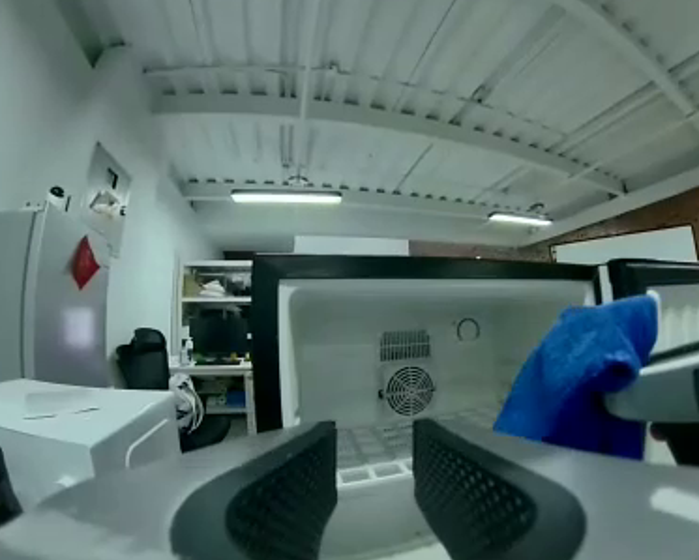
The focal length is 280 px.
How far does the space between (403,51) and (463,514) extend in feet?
7.367

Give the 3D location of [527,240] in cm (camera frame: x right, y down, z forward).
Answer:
(282.6, -63.4, 398.7)

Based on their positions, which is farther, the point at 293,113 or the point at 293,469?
the point at 293,113

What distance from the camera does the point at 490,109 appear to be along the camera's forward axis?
6.778ft

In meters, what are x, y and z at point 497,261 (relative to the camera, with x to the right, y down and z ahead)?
(0.152, -0.019, 0.268)

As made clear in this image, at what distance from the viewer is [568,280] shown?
0.288 metres

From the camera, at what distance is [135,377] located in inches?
60.63

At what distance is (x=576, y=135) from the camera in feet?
7.135

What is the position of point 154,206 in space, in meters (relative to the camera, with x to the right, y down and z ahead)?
(-1.762, -0.652, 2.265)

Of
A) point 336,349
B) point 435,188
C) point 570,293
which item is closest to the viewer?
point 570,293

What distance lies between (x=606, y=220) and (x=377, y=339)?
477.2 centimetres

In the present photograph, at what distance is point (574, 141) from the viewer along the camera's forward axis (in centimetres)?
225.3

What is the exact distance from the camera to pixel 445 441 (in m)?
0.089

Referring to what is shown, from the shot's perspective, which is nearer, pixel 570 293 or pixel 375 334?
pixel 570 293

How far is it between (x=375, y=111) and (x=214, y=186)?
2277 mm

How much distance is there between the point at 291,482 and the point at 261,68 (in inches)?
94.41

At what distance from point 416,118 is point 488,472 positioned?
272.3 cm

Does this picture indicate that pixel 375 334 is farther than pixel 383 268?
Yes

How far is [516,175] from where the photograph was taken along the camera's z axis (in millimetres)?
3010

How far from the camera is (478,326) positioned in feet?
1.580

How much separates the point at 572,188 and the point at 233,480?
4.513 m

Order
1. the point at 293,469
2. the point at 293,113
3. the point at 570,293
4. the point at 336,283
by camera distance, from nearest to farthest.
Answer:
the point at 293,469 → the point at 336,283 → the point at 570,293 → the point at 293,113

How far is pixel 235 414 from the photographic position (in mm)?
2994
